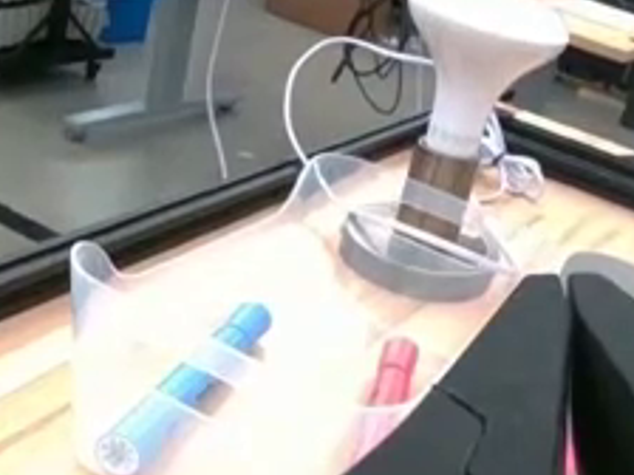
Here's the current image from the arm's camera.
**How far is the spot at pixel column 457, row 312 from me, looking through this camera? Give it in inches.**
about 21 inches

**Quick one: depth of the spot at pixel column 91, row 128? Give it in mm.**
about 2970 millimetres

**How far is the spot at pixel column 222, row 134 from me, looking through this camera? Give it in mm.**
about 3153 millimetres

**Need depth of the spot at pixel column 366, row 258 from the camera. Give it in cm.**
about 55 centimetres

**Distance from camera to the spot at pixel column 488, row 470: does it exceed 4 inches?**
no

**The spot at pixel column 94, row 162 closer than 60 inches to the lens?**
no

